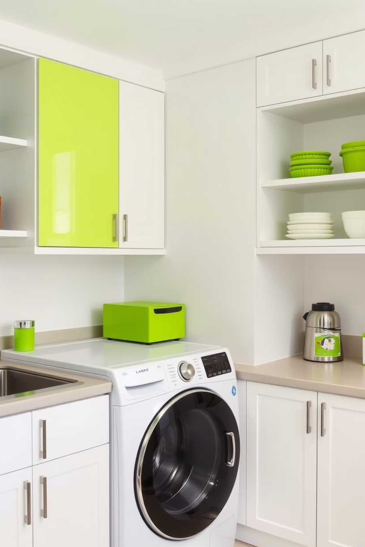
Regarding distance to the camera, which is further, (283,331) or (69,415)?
(283,331)

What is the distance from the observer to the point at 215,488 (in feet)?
8.11

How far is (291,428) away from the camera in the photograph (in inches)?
97.5

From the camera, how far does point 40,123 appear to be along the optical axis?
244cm

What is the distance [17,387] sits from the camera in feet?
8.13

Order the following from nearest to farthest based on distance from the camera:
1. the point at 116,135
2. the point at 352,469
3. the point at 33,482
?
the point at 33,482
the point at 352,469
the point at 116,135

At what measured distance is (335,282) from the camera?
2.97 meters

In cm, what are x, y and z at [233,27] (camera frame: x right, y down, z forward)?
(22, -105, 252)

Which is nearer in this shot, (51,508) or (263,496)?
(51,508)

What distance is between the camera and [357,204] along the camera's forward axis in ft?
9.42

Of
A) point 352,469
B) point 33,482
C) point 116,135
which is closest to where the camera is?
point 33,482

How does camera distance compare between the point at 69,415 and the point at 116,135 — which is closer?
the point at 69,415

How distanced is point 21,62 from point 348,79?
137 centimetres

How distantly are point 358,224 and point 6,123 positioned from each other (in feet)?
5.18

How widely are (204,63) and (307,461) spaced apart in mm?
1900

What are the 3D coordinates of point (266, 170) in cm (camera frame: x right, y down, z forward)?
(39, -48, 275)

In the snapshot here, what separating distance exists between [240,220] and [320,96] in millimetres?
644

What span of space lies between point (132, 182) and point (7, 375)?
42.7 inches

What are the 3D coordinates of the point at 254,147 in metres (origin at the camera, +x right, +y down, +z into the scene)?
(0.33, -0.58, 2.71)

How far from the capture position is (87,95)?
2635 millimetres

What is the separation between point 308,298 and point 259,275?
465mm

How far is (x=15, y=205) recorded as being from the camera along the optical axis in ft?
8.25

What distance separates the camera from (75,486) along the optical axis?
2077 mm
